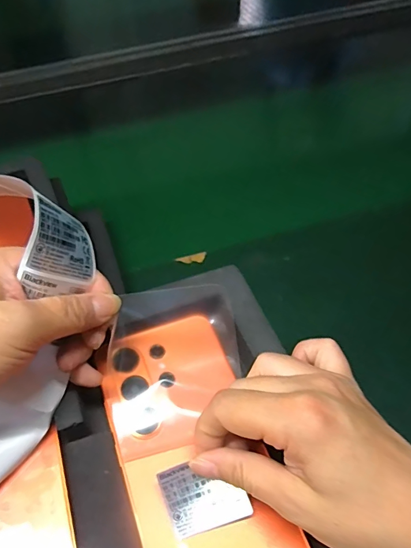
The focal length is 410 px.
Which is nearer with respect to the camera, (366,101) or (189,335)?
(189,335)

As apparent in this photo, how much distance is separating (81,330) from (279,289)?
0.953ft

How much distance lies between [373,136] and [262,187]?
0.472 metres

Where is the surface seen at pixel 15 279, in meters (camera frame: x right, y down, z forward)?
(-0.089, 0.003, 0.190)

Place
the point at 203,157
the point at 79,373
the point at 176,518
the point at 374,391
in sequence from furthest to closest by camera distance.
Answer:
1. the point at 203,157
2. the point at 374,391
3. the point at 79,373
4. the point at 176,518

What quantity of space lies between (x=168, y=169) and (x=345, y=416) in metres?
1.729

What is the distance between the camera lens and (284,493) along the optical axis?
16.6 cm

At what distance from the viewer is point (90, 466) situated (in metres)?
0.217

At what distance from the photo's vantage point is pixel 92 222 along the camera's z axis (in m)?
0.477

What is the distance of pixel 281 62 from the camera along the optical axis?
5.371 ft

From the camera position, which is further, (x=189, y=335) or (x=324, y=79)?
(x=324, y=79)

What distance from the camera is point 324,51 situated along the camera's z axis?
1.626m

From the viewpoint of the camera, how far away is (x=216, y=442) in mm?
192

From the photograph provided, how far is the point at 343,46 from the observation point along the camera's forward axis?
1.616 metres

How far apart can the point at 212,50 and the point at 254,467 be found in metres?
0.794

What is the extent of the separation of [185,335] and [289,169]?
1.753 meters

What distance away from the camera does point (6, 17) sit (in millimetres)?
1162

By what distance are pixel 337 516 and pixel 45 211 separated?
0.181 meters

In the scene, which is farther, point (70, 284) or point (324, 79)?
point (324, 79)

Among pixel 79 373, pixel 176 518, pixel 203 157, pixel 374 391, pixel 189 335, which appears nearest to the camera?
pixel 176 518

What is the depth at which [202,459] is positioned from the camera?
0.190m

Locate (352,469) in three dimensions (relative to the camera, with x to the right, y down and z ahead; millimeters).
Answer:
(57, 76, 152)

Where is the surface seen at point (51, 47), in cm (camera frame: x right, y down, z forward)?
(-44.8, -63.7, 128.1)
